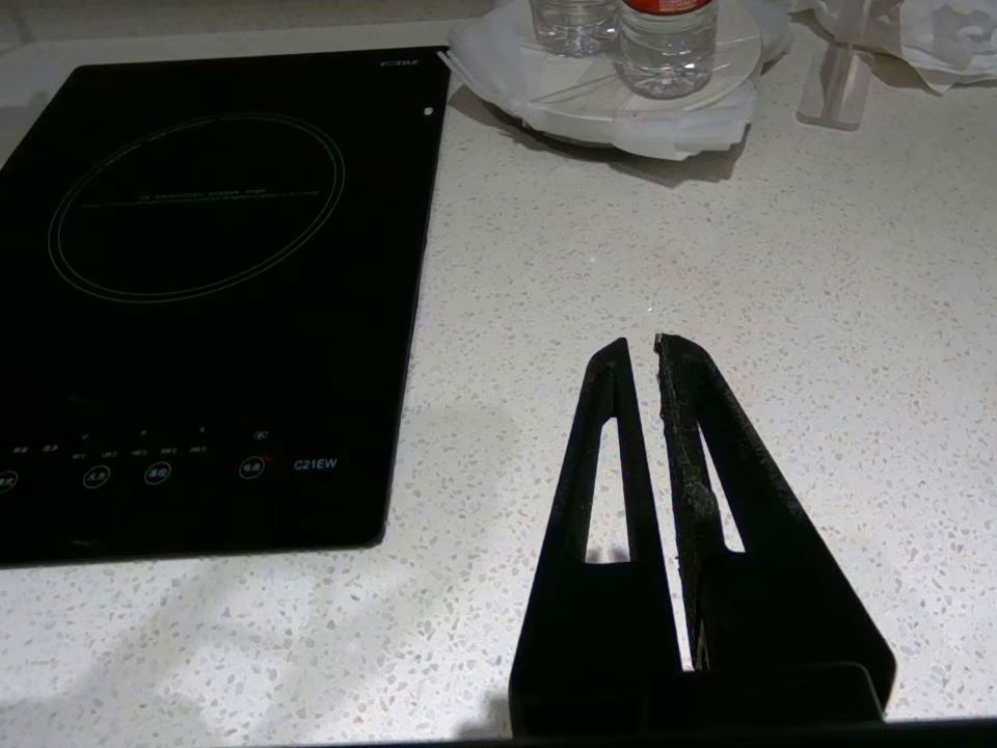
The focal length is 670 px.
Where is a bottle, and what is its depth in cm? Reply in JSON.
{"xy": [683, 37], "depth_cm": 42.2}
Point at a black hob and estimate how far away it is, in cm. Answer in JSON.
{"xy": [176, 266], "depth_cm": 41.3}
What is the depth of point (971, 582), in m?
0.29
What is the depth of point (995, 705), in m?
0.27
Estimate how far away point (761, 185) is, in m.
0.45
